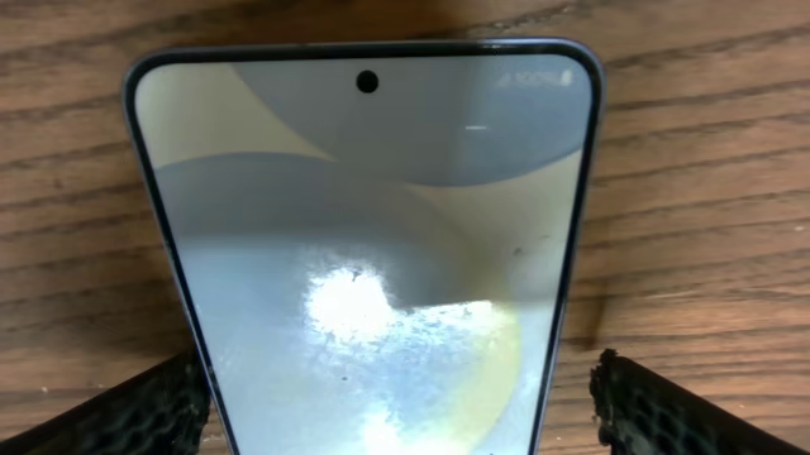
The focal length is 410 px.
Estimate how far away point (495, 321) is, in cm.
8.5
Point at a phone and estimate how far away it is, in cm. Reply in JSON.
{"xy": [367, 168], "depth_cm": 6.9}
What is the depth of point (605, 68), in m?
0.073
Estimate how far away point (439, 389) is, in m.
0.093
